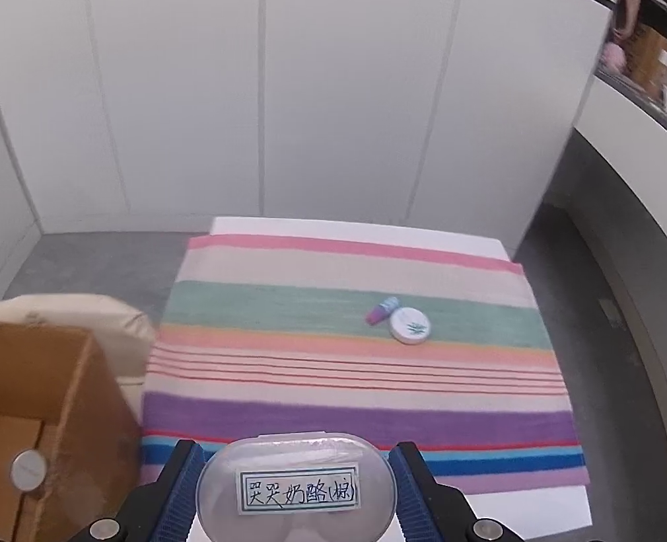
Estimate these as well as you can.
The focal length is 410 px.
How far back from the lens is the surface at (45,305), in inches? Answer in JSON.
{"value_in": 17.2}
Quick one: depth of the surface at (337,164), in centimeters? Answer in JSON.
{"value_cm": 119.9}
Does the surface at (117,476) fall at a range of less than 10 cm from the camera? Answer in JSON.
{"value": false}
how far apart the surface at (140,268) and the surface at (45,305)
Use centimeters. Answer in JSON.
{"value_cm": 82.6}
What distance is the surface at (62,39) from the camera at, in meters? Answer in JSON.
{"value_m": 0.835}
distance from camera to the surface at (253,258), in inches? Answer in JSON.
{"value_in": 25.2}
